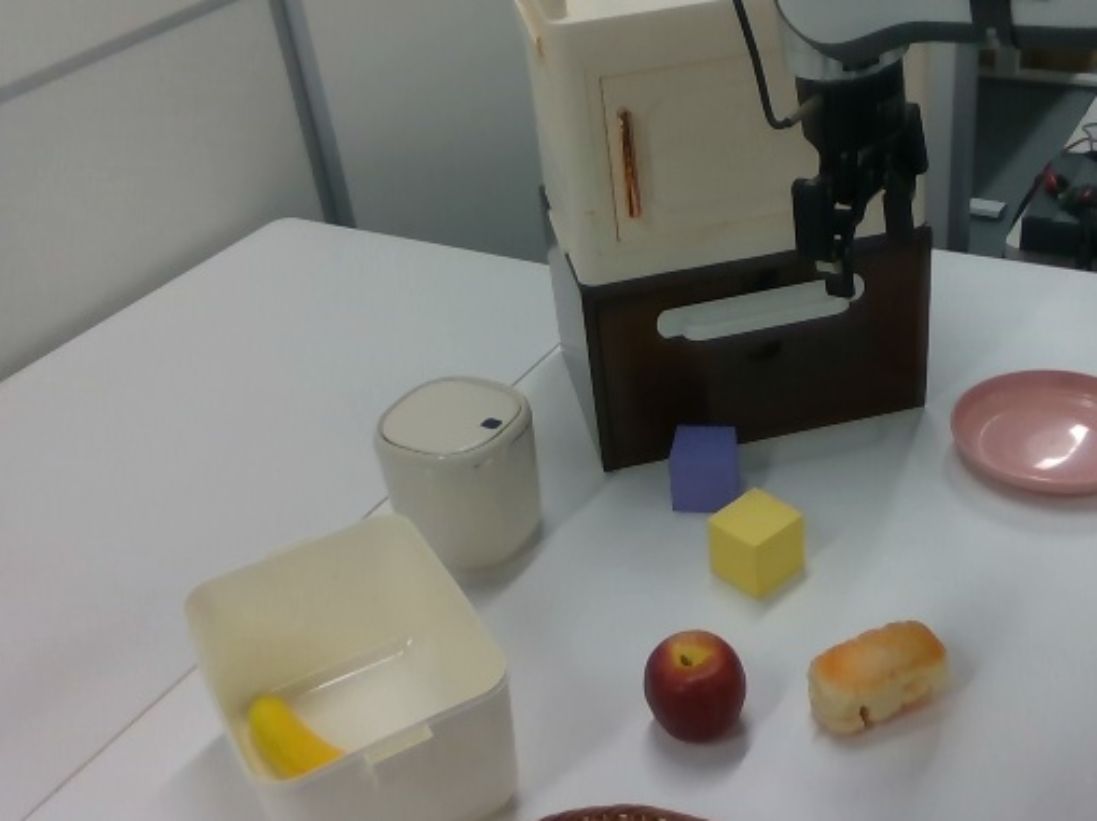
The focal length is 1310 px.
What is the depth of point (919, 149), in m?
1.008
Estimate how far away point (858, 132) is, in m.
0.914
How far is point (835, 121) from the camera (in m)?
0.913
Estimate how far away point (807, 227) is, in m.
0.943
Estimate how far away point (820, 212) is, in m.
0.923
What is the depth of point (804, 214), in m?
0.932
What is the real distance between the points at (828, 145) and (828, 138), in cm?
0.5
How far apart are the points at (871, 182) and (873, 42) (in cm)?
21.0
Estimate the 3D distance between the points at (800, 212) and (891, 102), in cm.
9.7
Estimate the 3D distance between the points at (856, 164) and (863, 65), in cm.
8.4
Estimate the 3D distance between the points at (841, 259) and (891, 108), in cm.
11.5
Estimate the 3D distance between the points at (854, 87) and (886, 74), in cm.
2.7
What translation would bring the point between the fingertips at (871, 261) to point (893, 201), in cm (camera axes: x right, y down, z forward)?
1.9, -4.8, 1.1
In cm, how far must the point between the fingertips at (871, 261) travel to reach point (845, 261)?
5.8
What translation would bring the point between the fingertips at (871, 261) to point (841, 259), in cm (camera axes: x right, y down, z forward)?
-3.1, 0.3, -5.1
